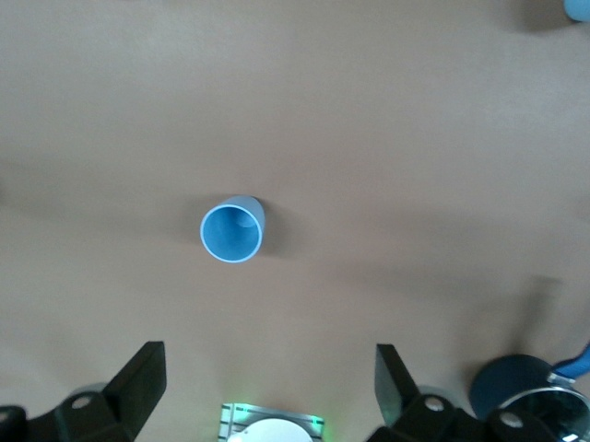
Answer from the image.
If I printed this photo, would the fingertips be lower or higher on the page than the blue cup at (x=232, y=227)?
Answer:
lower
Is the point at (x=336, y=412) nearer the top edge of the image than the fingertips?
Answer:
no
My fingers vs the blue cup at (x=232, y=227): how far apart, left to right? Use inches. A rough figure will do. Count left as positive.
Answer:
3
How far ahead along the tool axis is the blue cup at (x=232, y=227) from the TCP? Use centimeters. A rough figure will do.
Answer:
38
